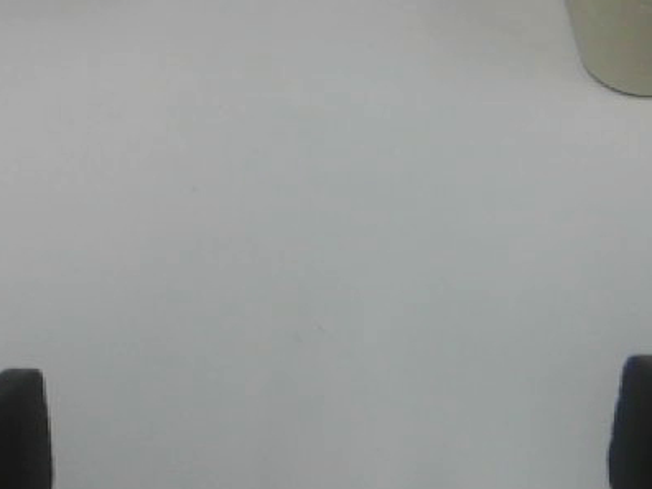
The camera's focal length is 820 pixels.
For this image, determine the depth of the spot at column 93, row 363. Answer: Approx. 380 mm
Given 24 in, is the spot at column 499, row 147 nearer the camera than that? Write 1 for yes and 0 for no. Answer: 1
